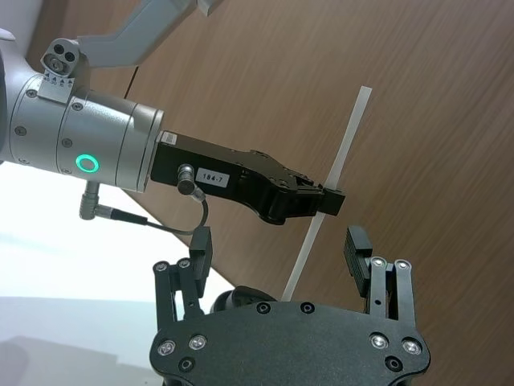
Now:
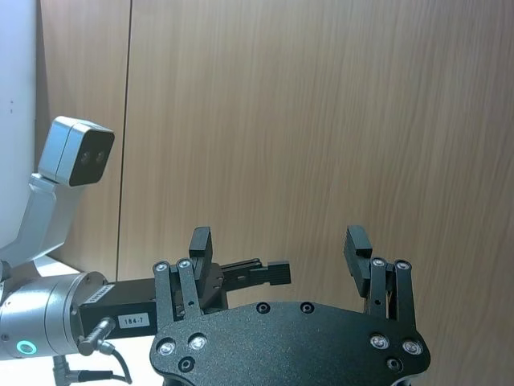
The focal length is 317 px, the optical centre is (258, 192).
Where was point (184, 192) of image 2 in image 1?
[207, 98]
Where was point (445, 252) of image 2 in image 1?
[442, 244]
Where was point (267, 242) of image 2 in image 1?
hidden
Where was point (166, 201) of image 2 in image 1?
[185, 100]
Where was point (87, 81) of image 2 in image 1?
out of view
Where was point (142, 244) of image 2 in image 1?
hidden
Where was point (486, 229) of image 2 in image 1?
[490, 237]
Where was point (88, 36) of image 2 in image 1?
out of view
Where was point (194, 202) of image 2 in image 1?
[215, 112]
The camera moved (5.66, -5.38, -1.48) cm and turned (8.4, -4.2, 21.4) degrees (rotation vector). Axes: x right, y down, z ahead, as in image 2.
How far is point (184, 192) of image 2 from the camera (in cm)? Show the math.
Match in image 1: (207, 98)
Lens distortion: small
Corrected for the turn = (207, 98) rotated by (-8.4, 4.2, -21.4) degrees = (210, 166)
Shift in x = 210 - 184 = 26 px
Pixels from centre = 210 - 258 = -48 px
Depth = (focal length · move right - pixels from centre · move ahead) / shift = (317 · 5.66 - (-48) · (-1.48)) / 26 = (1794.22 - 71.04) / 26 = 1723.18 / 26 = 66.3 cm
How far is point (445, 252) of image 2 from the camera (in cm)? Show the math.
Match in image 1: (442, 244)
Lens distortion: small
Corrected for the turn = (442, 244) rotated by (-8.4, 4.2, -21.4) degrees = (494, 214)
Shift in x = 494 - 445 = 49 px
Pixels from centre = 494 - 258 = 236 px
Depth = (focal length · move right - pixels from centre · move ahead) / shift = (317 · 5.66 - 236 · (-1.48)) / 49 = (1794.22 - (-349.28)) / 49 = 2143.5 / 49 = 43.7 cm
